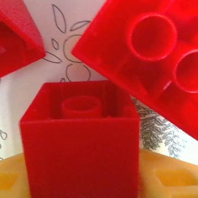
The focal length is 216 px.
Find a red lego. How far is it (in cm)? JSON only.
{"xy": [81, 154], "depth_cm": 5.7}
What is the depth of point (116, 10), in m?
0.06
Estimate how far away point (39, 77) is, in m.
0.09
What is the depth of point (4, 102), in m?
0.09
